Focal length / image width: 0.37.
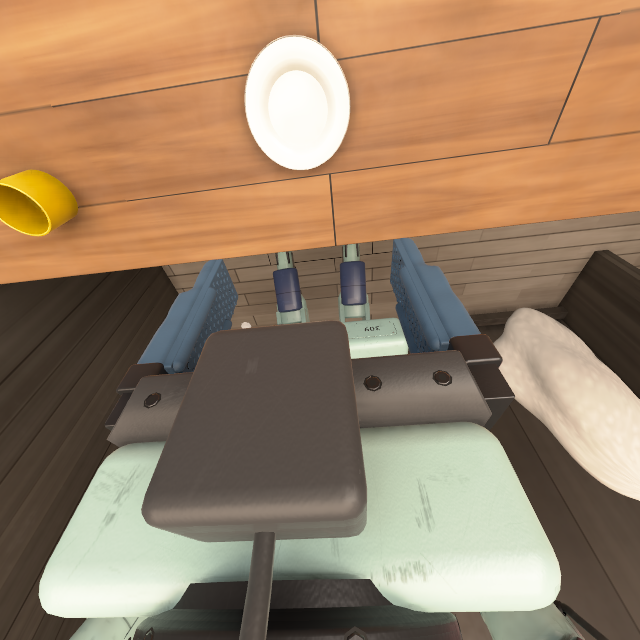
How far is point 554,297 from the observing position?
1.477 metres

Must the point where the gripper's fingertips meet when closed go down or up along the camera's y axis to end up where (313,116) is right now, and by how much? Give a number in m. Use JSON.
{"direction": "up", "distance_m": 0.191}

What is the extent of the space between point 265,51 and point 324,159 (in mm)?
105

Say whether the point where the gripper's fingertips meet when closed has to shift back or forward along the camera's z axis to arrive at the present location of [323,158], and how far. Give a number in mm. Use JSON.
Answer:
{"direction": "forward", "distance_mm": 151}

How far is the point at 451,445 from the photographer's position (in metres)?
0.055

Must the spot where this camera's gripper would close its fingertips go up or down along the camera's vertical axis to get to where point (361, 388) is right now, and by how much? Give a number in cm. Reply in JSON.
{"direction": "down", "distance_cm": 4.7}

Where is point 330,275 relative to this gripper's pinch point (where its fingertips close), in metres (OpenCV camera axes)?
(0.060, -0.199, 1.198)

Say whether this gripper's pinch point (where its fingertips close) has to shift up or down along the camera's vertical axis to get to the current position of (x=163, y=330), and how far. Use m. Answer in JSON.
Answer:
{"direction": "down", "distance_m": 0.034}

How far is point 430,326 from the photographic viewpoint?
0.311ft

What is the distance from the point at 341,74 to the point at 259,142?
0.105 meters

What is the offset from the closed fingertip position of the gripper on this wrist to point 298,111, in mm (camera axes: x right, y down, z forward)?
(-17, -194, 126)

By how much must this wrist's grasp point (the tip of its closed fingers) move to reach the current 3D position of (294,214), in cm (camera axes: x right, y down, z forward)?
(-2.9, -11.6, 20.8)

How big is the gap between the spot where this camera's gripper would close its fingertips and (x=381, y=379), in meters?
0.100

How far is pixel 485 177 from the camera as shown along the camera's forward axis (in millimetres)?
334

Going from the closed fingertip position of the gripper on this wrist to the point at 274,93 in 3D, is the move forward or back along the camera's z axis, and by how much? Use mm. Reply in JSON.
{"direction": "forward", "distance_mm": 116}

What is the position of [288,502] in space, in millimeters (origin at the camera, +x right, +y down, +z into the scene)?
(-4, 23, 34)

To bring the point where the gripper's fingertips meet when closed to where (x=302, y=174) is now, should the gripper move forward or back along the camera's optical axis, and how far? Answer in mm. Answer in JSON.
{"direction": "forward", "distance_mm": 173}

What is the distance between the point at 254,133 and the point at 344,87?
104mm

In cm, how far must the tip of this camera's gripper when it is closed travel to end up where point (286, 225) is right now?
24.6

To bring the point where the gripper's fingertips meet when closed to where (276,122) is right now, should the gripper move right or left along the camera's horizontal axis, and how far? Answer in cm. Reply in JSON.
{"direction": "left", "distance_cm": 4.1}
